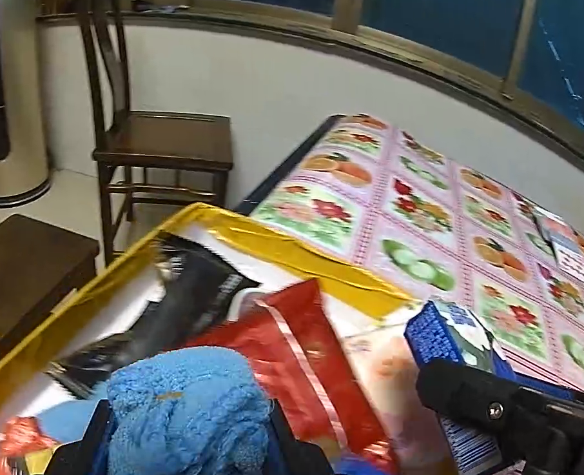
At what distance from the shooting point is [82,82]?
157.1 cm

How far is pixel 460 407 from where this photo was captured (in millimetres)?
120

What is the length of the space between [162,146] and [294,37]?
25.12 inches

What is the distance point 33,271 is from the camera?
0.62 meters

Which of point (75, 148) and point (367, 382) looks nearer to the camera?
point (367, 382)

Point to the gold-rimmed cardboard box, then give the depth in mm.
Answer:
(1, 374), 137 mm

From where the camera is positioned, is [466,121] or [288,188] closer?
[288,188]

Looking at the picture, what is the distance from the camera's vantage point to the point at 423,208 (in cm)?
49.9

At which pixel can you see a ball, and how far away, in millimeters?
(187, 438), 84 millimeters

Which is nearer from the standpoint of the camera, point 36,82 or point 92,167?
point 36,82

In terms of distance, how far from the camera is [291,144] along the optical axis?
1.52 meters

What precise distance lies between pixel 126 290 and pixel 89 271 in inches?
22.47

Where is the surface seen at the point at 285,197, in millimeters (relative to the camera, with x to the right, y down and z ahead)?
(-6, -42, 413)

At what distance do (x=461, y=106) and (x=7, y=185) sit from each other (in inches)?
75.82

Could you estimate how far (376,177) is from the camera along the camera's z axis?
20.22 inches

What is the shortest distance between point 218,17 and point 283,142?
553 millimetres

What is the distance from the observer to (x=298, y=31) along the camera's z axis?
1.31 metres

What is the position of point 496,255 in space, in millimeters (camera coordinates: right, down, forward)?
(272, 12, 476)

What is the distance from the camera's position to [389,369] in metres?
0.20
